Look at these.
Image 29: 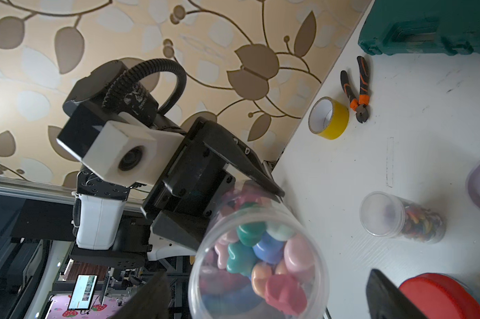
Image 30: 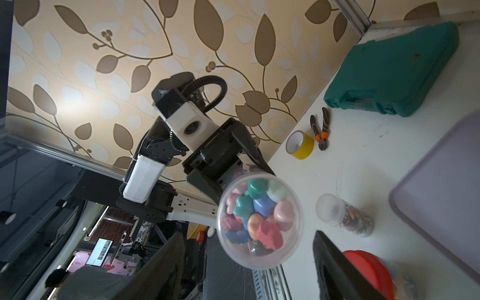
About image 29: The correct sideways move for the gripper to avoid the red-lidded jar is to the left.
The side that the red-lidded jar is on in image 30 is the right.
